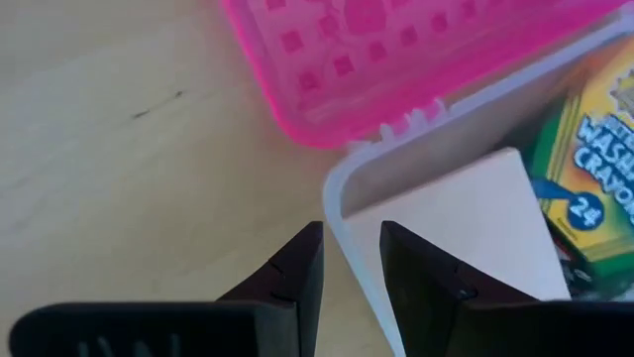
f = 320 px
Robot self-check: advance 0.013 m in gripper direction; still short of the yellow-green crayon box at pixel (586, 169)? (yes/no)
Yes.

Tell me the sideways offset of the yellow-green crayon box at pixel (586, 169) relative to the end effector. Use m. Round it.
0.10 m right or so.

